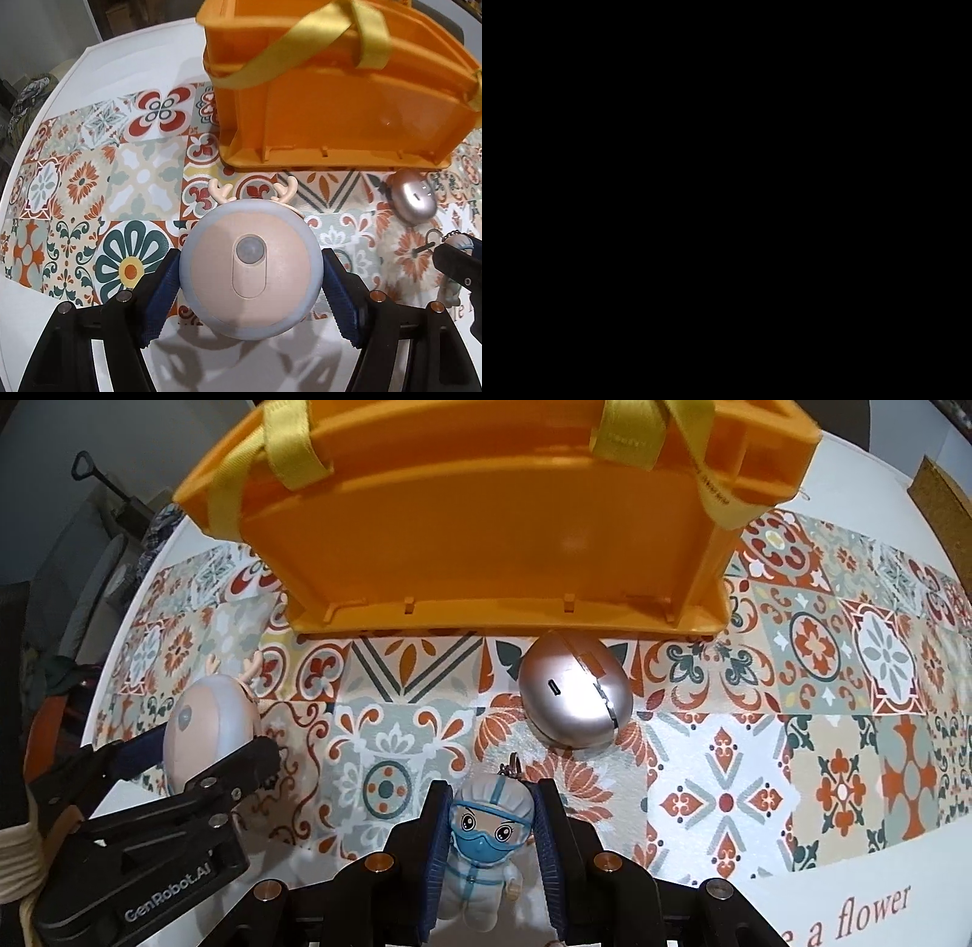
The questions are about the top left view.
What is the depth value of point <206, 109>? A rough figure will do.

approximately 26 cm

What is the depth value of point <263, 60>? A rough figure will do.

approximately 10 cm

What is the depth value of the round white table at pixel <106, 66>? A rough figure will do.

approximately 34 cm

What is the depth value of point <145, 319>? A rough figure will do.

approximately 7 cm

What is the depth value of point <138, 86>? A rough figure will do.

approximately 30 cm

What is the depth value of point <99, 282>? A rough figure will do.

approximately 18 cm

